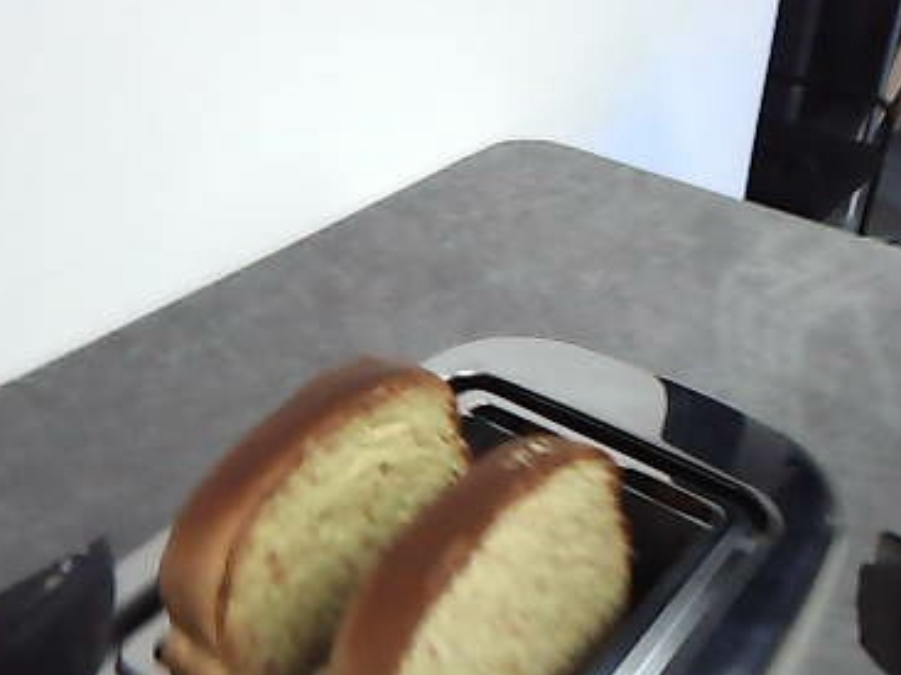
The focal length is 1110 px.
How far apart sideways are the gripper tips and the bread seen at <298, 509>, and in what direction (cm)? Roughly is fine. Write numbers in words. left five centimetres
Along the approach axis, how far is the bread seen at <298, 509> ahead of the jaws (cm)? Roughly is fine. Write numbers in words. thirteen centimetres
